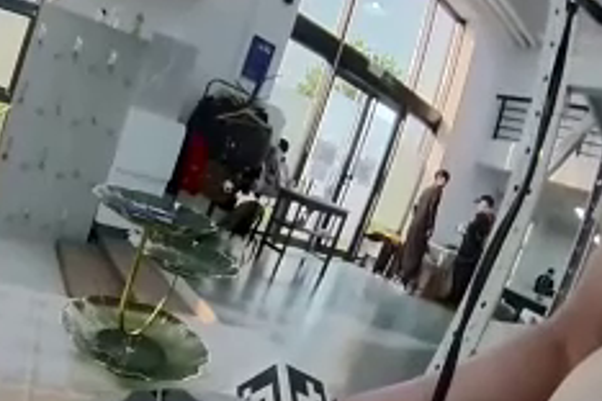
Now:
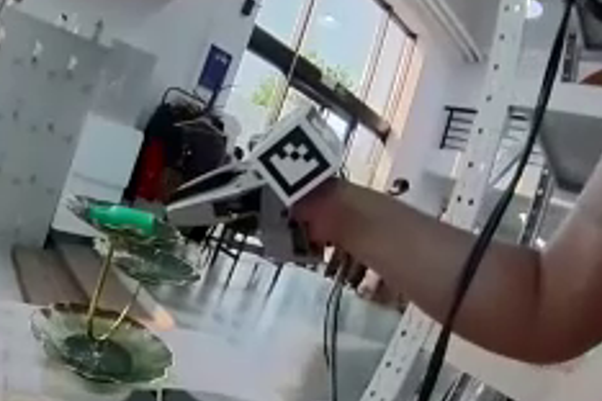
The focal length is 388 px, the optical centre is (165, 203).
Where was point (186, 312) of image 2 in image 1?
[229, 307]
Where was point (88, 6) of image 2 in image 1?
[128, 0]
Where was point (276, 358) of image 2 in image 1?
[320, 355]
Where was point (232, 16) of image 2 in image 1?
[275, 5]
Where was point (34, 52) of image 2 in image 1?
[75, 47]
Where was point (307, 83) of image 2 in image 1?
[354, 72]
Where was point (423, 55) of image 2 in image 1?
[473, 41]
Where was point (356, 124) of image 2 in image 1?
[405, 114]
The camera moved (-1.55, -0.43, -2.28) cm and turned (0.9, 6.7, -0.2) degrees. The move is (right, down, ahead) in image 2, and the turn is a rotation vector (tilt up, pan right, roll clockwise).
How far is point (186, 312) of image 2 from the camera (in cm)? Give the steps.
In image 1: (229, 307)
Lens distortion: small
With the camera's turn undone = (229, 307) rotated by (-0.9, -6.7, 0.2) degrees = (183, 312)
Parallax in x = 183 - 186 = -3 px, too small to triangulate
Estimated depth ≈ 264.8 cm
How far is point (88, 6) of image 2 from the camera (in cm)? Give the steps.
In image 1: (128, 0)
Lens distortion: too large to triangulate
Estimated depth ≈ 326.0 cm
